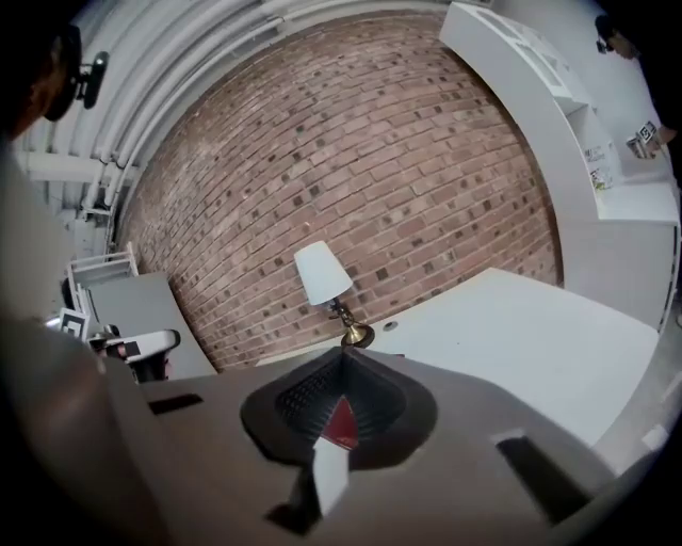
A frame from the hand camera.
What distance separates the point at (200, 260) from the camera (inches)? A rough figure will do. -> Approx. 28 inches
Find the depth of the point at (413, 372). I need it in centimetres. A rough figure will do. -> Approx. 6 centimetres
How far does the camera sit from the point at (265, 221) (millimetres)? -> Approx. 635 millimetres
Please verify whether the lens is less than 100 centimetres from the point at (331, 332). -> Yes
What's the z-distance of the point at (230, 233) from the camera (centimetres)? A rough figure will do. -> Approx. 66 centimetres
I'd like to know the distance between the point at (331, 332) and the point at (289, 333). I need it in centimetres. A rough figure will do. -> Approx. 21 centimetres
